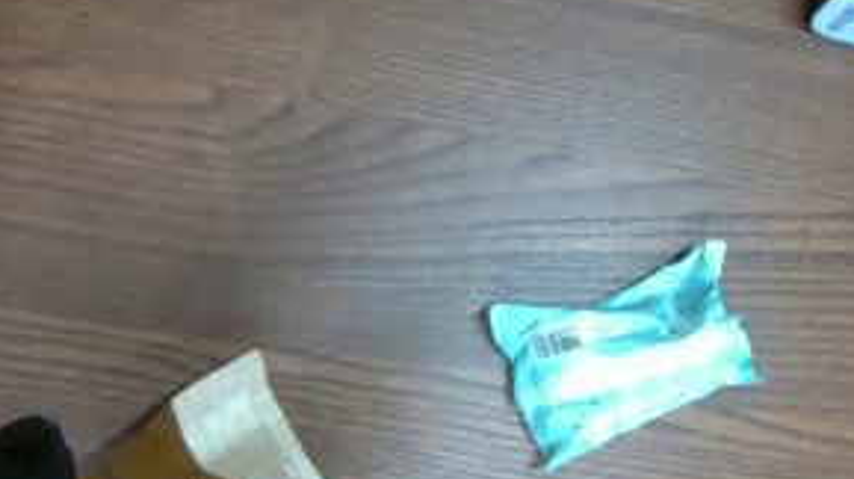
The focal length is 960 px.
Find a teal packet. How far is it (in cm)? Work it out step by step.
Position in the image: (616, 359)
Edges: (515, 389), (738, 323)
Size in pixels = sqrt((738 - 515)**2 + (389 - 323)**2) = 233 px
Actual size ~ 12.2 cm
Distance from the camera = focal length * actual size / size in pixels = 960 * 12.2 / 233 = 50.3 cm
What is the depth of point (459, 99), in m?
0.512
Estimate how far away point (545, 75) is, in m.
0.525
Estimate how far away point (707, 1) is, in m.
0.554
